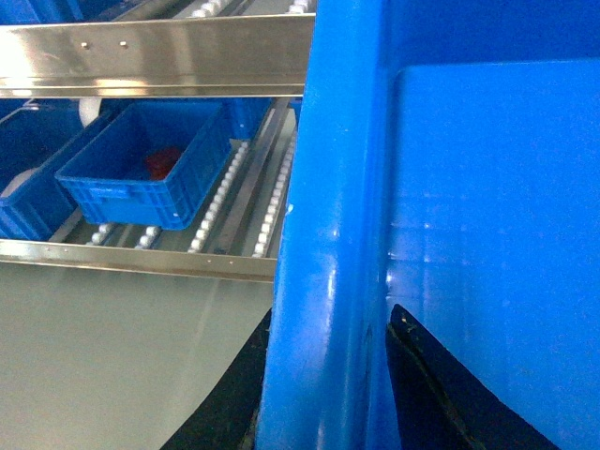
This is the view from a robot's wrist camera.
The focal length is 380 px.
<question>is pixel [532, 382] behind pixel [109, 52] depth-wise
Answer yes or no.</question>
<answer>no</answer>
<question>What's the camera depth reading for pixel [393, 299]? Report lengths in inches.</question>
<answer>approx. 8.1 in</answer>
<question>Say which is nearer to the lens: pixel [239, 209] or pixel [242, 86].</question>
<answer>pixel [242, 86]</answer>
<question>Guess how far pixel [553, 200] is from the lens. Report lengths in inches.</question>
<answer>approx. 9.1 in</answer>
<question>Distance of pixel [440, 200] from the lens? Report lengths in inches.</question>
<answer>approx. 9.4 in</answer>
